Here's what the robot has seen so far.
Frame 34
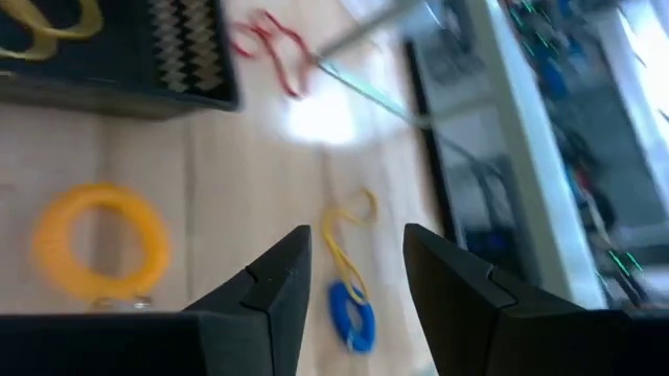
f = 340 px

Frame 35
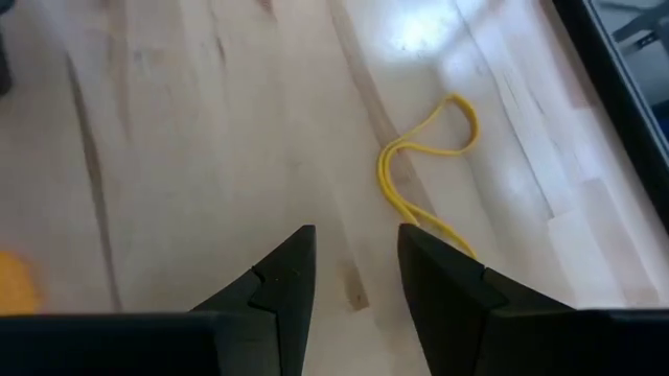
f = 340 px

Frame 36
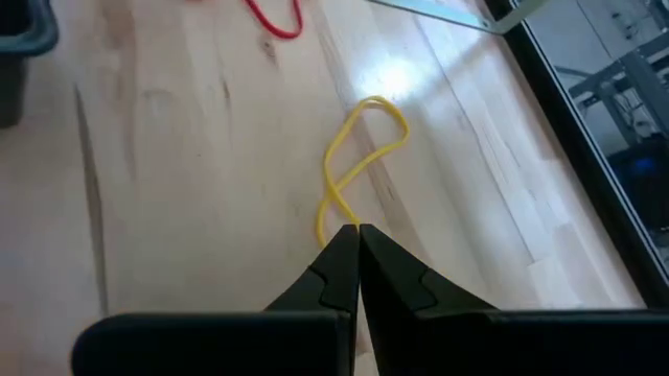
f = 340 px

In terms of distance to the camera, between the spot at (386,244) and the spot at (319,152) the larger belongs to the spot at (319,152).
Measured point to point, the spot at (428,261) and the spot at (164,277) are 12.9 cm apart.
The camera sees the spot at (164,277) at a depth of 11.8 cm.
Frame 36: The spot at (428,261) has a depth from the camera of 18.4 cm.
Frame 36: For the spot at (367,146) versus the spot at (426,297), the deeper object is the spot at (367,146).
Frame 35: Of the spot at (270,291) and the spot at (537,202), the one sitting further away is the spot at (537,202).
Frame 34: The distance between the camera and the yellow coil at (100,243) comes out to 15.3 cm.
